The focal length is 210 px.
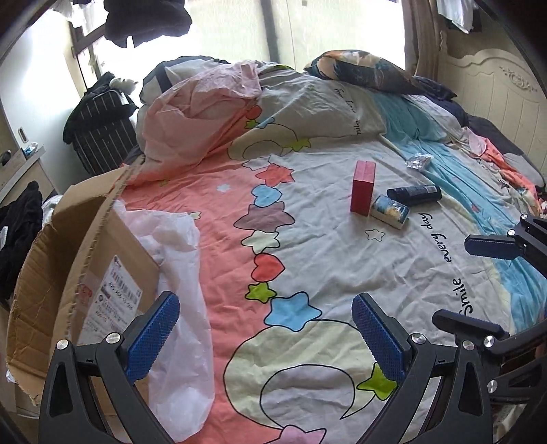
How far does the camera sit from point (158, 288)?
0.280 m

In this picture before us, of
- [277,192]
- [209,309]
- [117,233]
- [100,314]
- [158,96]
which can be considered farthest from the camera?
[158,96]

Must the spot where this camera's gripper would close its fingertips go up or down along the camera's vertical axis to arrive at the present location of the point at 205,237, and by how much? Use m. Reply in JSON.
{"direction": "up", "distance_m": 0.029}

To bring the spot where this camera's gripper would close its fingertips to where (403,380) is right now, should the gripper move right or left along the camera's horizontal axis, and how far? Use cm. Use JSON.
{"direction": "right", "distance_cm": 4.5}

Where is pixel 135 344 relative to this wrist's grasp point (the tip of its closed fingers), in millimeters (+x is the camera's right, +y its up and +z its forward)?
(-50, -8, -68)

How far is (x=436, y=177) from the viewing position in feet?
1.161

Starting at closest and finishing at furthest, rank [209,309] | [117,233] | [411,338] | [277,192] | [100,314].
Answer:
[411,338], [100,314], [117,233], [209,309], [277,192]

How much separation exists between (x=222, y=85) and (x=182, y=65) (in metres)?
0.200

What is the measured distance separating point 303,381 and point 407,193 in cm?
34.6

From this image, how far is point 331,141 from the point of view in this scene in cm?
49.6

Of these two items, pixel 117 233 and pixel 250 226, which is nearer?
pixel 117 233

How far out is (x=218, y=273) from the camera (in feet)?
0.953

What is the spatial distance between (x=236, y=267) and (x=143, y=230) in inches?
8.45

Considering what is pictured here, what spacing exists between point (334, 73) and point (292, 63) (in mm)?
757

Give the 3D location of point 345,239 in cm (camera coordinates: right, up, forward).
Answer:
(12.2, -0.9, 30.3)

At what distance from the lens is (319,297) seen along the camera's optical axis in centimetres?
25.3

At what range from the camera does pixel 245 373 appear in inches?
7.93

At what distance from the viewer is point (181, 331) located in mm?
222

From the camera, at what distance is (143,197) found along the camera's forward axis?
1.498ft

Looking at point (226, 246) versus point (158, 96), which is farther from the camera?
point (158, 96)

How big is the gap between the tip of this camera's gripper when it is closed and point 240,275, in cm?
16.0

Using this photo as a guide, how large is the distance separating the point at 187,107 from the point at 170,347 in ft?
1.665

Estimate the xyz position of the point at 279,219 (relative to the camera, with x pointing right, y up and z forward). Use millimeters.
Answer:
(23, 25, 346)

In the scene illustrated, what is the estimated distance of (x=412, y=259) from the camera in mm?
259

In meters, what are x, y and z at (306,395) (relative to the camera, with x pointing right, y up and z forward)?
(0.045, -0.176, 0.177)

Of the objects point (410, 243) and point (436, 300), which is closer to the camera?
point (436, 300)

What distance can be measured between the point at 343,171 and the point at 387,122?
11.80 inches
